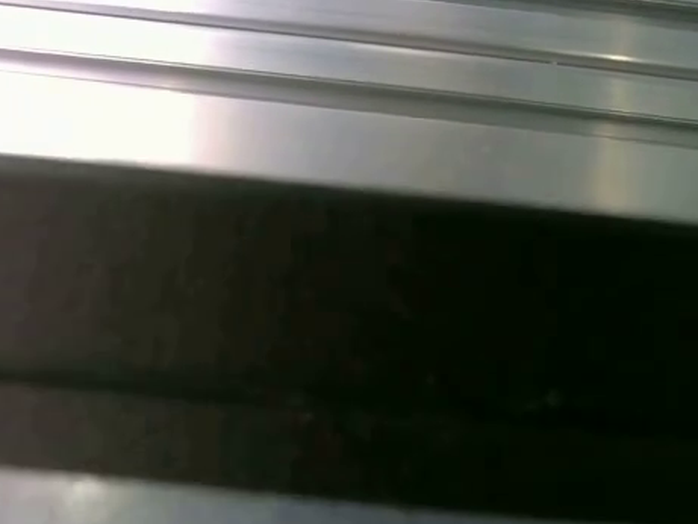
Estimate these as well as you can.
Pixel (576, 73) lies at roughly 194 mm from the camera.
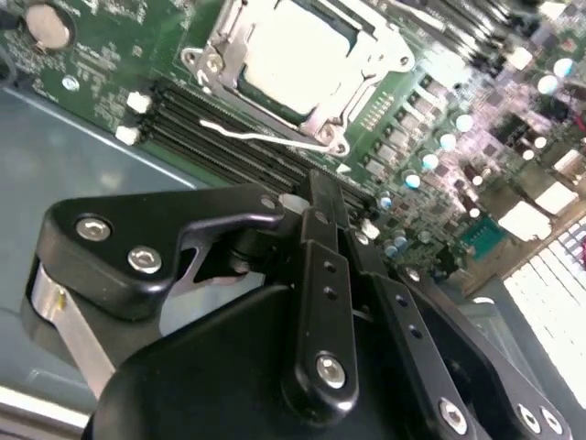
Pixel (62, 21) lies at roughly 176 mm from the camera.
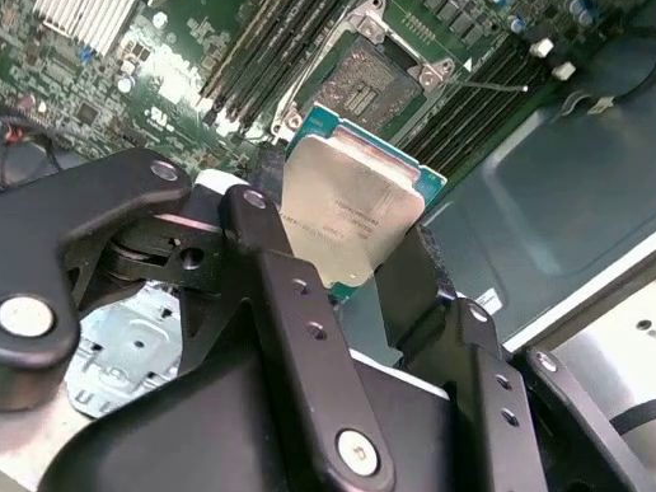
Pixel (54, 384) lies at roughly 62 mm from the camera.
